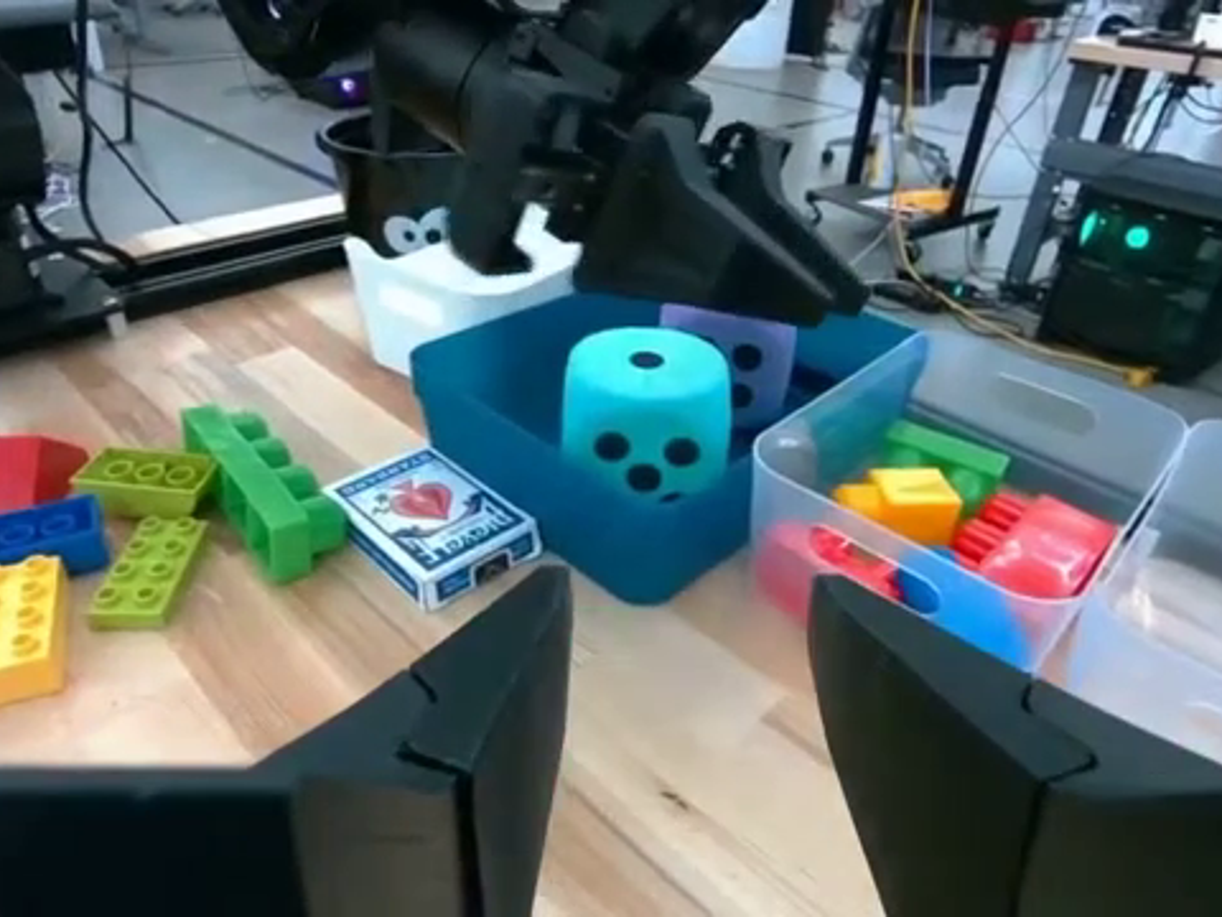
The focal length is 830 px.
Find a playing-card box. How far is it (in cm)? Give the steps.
Pixel: (441, 533)
Opposite edges: (367, 555), (489, 492)
Size in pixels = sqrt((489 - 367)^2 + (555 - 492)^2) = 137 px
True size ≈ 6.6 cm
Distance from the camera = focal length * true size / size in pixels = 830 * 6.6 / 137 = 40.0 cm
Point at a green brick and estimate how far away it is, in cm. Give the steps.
Pixel: (288, 520)
Opposite edges: (223, 507), (291, 462)
Size in pixels = sqrt((291 - 223)^2 + (507 - 462)^2) = 82 px
True size ≈ 3.9 cm
Distance from the camera = focal length * true size / size in pixels = 830 * 3.9 / 82 = 39.5 cm
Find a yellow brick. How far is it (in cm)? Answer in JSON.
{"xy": [16, 622], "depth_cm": 32.6}
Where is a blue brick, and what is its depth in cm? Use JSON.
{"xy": [57, 531], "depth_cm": 37.2}
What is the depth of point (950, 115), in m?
3.71
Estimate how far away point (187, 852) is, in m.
0.04
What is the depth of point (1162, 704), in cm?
28.0
